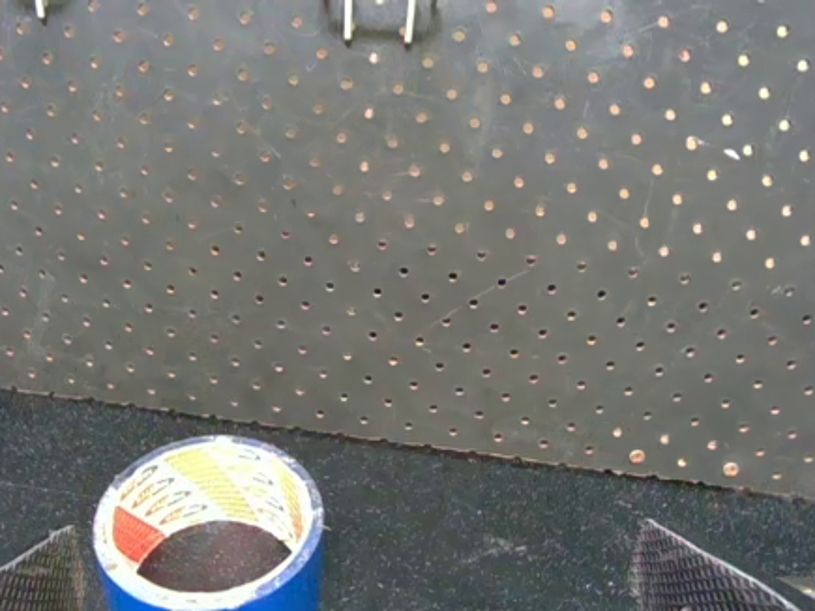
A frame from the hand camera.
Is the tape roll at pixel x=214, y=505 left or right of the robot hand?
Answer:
From what I can see, left.
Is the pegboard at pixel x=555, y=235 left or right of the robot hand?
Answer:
From what I can see, right.
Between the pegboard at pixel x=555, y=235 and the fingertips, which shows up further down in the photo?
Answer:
In the photo, the fingertips appear further down.
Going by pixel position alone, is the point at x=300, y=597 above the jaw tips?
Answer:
No.
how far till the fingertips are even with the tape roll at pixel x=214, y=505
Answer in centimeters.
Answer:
I'd say 15 centimeters.
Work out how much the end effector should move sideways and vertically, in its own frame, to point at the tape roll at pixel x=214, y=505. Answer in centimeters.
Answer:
The gripper should go 7 centimeters left and 14 centimeters down.
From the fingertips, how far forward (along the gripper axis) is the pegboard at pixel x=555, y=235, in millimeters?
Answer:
222 millimeters in the pointing direction.
